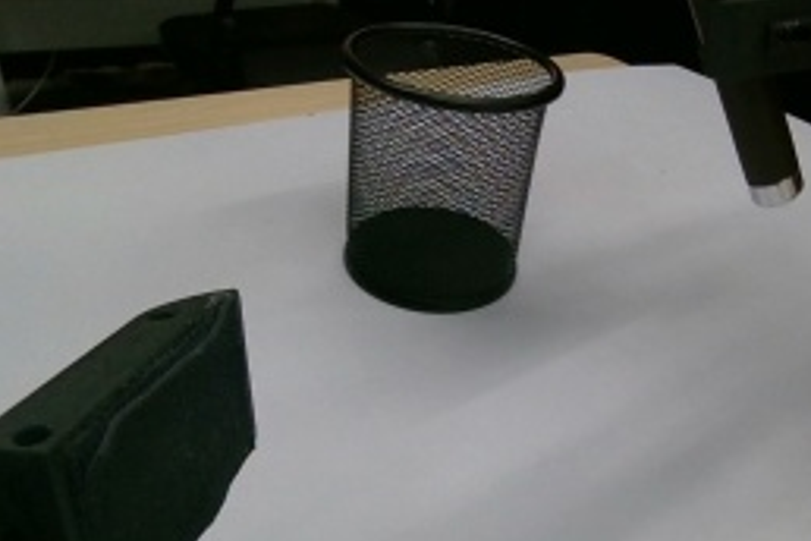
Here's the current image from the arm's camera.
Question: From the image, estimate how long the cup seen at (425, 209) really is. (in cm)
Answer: Approx. 12.7 centimetres

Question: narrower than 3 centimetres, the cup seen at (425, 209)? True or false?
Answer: False

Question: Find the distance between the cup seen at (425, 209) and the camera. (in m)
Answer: Approx. 0.272 metres

